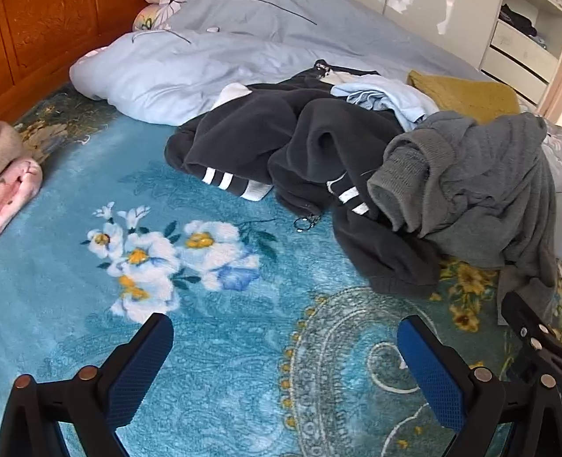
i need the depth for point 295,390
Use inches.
7.5
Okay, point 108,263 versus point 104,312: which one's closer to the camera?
point 104,312
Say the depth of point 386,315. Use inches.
9.1
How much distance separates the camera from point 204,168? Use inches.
10.2
